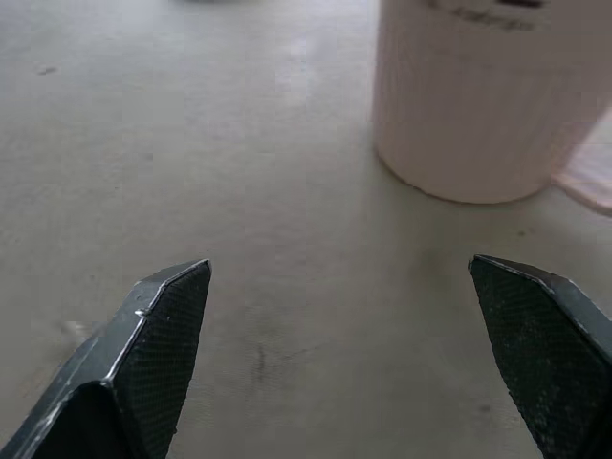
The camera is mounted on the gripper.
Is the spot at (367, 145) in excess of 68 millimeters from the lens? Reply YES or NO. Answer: YES
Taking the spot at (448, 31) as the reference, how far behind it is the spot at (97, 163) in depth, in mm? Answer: 67 millimeters
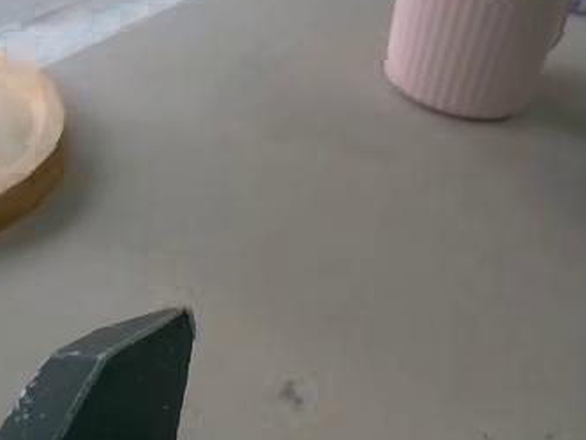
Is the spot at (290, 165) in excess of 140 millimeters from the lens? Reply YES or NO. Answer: YES
